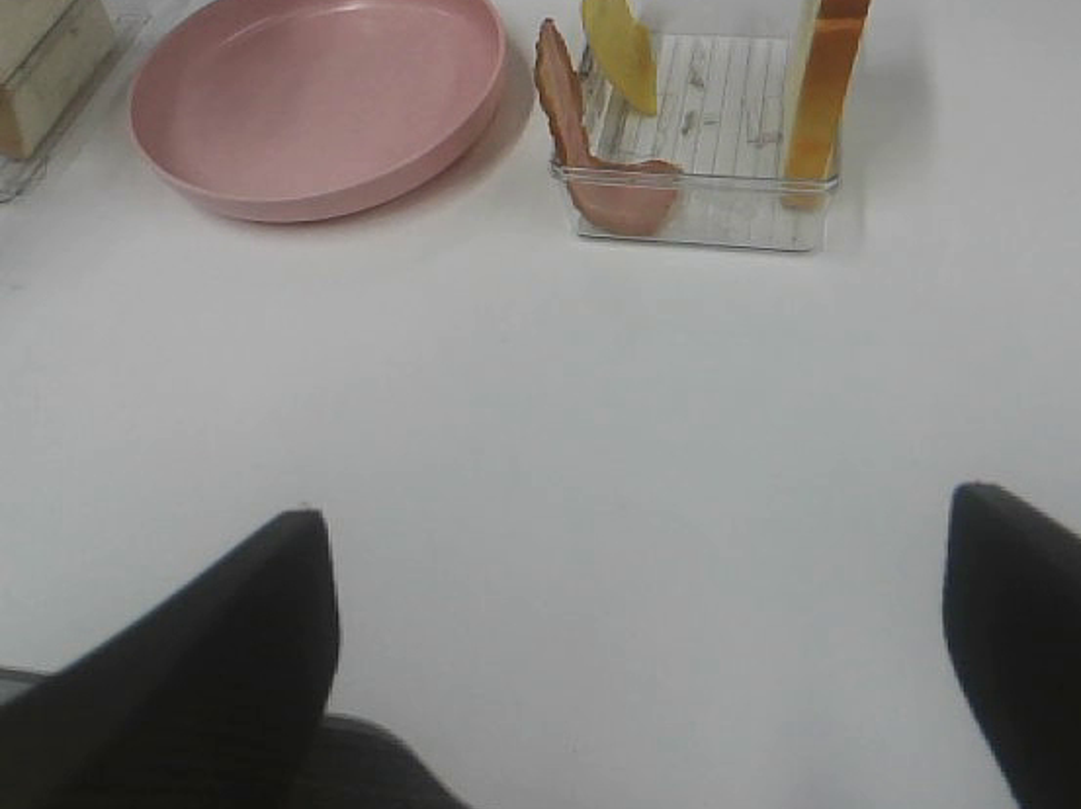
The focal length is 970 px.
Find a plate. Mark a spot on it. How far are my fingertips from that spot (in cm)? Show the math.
Where the fingertips would meet: pixel (627, 562), depth ≈ 12.0 cm
Plate: pixel (309, 96), depth ≈ 56.1 cm
Forward = object depth − fingertip depth = 56.1 − 12.0 = 44.1 cm
Right of the fingertips ≈ -18.1 cm
Down from the fingertips ≈ -15.3 cm
Total distance = √(forward² + right² + down²) = √(44.1² + (-18.1)² + (-15.3)²) = 50.1 cm
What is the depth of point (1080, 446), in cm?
39.7
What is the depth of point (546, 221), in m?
0.50
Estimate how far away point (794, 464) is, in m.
0.40
